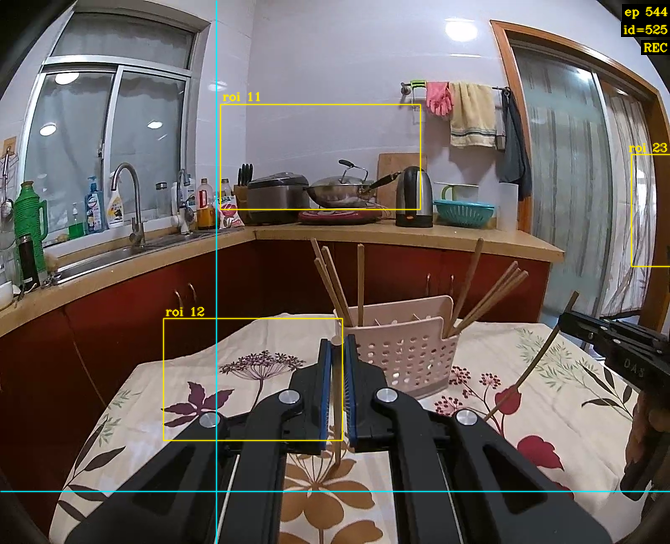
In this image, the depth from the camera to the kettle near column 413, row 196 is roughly 0.864 metres.
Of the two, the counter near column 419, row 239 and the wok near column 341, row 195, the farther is the wok.
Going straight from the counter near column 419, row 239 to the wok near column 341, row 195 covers 0.428 metres.
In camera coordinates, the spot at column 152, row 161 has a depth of 1.088 metres.
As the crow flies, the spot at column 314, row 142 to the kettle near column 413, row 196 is 0.836 metres.
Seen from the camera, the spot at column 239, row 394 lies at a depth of 0.377 metres.
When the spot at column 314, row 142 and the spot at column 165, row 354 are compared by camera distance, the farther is the spot at column 314, row 142.
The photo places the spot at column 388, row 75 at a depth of 1.064 metres.
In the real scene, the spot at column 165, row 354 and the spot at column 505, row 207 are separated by 1.387 metres, point to point.
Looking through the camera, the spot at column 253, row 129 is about 1.502 metres away.
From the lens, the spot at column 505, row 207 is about 0.894 metres away.
